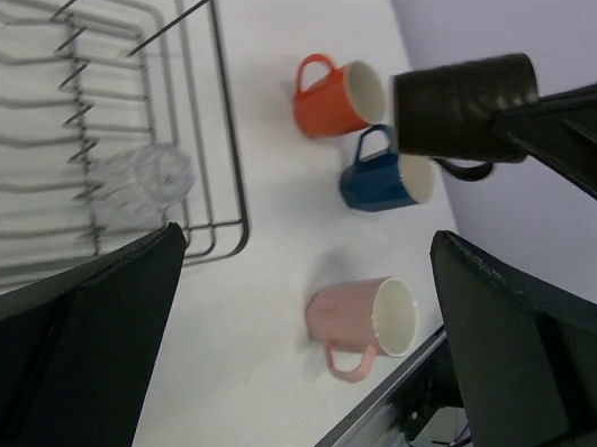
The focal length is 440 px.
Set the gripper width for the pink cup at x=365, y=317: how wide is it in centimetres? Answer: 11.3
The dish rack at x=96, y=60 — depth in centimetres? Answer: 40.1
For the log: distance between the blue mug at x=386, y=180 and the dish rack at x=96, y=60 in centimetres? Answer: 34.3
